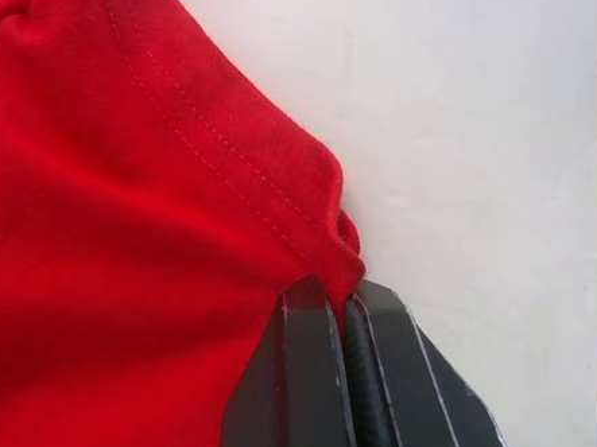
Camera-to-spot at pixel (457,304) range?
10.1 cm

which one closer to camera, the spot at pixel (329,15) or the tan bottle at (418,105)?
not found

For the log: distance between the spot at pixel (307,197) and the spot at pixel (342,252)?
1.4 cm

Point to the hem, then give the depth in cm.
(333,243), 9.7 cm

